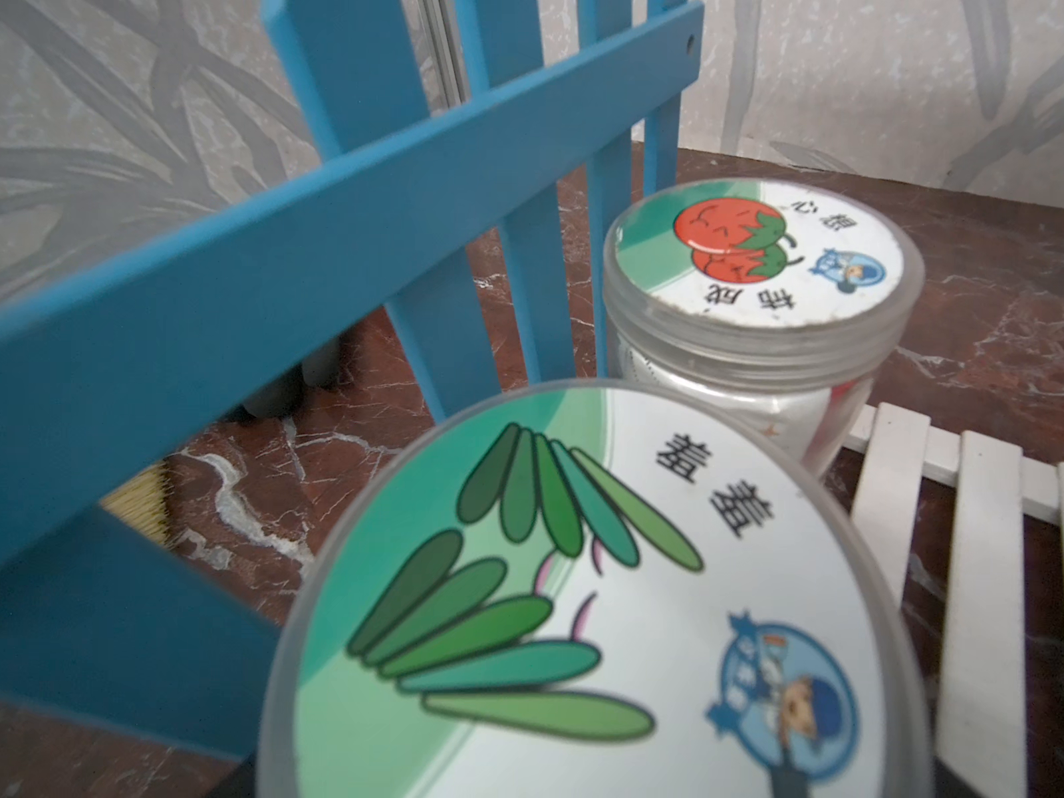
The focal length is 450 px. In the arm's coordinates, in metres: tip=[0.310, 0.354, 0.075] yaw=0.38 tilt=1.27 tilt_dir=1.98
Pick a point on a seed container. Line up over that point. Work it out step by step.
Seed container: at (585, 621)
Where the gripper would land: (591, 658)
Error right in the image ≈ 0.003 m
Error up in the image ≈ -0.009 m, after correcting for the viewing angle (in raw pixels, the point is above the landing spot)
Image right, in the arm's axes = (cos(yaw), sin(yaw)) = (cos(0.38), sin(0.38)) = (0.929, 0.371)
Image up, in the arm's axes = (-sin(yaw), cos(yaw)) = (-0.371, 0.929)
Move = error right * image right + error up * image up = 0.003 * (0.929, 0.371) + (-0.009) * (-0.371, 0.929) = (0.006, -0.007) m
New position = tip + move = (0.310, 0.354) + (0.006, -0.007) = (0.316, 0.347) m
Distance to move = sqrt(0.006^2 + (-0.007)^2) = 0.009 m
Lined up already (within 0.02 m)? 0.009 < 0.02, so yes
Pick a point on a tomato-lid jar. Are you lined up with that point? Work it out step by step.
Tomato-lid jar: at (761, 255)
Where the gripper would land: (591, 658)
Error right in the image ≈ 0.049 m
Error up in the image ≈ 0.080 m
Image right, in the arm's axes = (cos(yaw), sin(yaw)) = (cos(0.38), sin(0.38)) = (0.929, 0.371)
Image up, in the arm's axes = (-sin(yaw), cos(yaw)) = (-0.371, 0.929)
Move = error right * image right + error up * image up = 0.049 * (0.929, 0.371) + 0.080 * (-0.371, 0.929) = (0.016, 0.092) m
New position = tip + move = (0.310, 0.354) + (0.016, 0.092) = (0.326, 0.446) m
Distance to move = sqrt(0.016^2 + 0.092^2) = 0.093 m
Lined up (within 0.02 m)? 0.093 >= 0.02, so no
